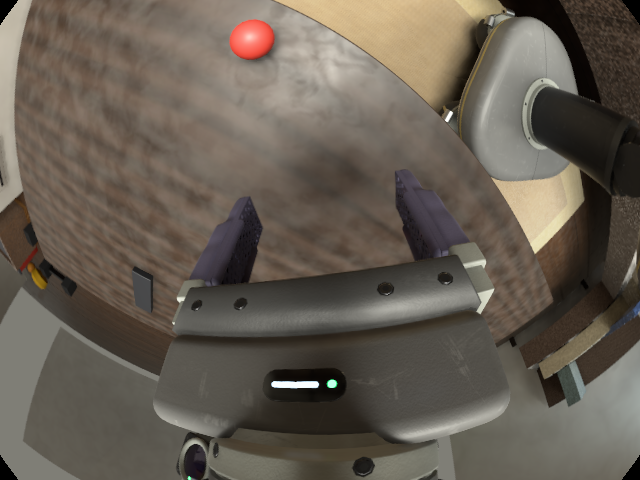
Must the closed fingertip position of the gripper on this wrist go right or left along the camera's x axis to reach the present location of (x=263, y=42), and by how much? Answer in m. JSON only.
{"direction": "left", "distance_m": 0.053}

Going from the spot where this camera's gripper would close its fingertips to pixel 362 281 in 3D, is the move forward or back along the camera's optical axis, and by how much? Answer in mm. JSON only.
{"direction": "back", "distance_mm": 87}

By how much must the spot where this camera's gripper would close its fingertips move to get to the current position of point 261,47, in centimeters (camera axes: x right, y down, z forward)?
(-5.5, -14.7, 0.3)

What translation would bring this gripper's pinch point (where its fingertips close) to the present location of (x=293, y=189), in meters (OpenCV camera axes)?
(-0.036, -0.037, 0.133)

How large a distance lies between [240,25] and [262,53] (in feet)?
0.121

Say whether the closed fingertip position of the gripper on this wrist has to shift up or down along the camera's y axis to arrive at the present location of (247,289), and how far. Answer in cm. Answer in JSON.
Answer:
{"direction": "down", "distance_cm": 4.2}

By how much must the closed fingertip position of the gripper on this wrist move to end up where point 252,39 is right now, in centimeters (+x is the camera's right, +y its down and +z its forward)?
(-6.1, -14.8, -0.8)

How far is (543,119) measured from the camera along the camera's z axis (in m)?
0.289

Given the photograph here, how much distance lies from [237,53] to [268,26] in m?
0.039

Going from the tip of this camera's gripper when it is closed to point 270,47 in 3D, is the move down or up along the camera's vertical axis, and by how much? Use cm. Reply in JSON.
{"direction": "up", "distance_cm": 15.4}

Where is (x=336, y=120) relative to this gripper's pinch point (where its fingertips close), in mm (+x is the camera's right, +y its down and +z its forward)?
(15, -103, 78)

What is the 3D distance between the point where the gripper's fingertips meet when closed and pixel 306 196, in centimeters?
14.4

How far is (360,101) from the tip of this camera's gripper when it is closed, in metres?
0.142

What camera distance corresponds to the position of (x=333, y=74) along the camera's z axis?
19.6cm

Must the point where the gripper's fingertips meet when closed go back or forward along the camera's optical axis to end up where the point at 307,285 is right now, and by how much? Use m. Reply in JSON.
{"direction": "back", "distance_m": 0.084}

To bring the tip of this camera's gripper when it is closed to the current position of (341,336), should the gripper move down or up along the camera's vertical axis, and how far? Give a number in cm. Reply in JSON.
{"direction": "down", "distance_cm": 5.0}

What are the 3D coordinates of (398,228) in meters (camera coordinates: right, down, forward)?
(0.114, -0.017, 0.325)

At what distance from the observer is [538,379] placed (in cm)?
142.2

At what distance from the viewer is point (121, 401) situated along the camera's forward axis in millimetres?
2601

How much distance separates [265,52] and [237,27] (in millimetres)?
38
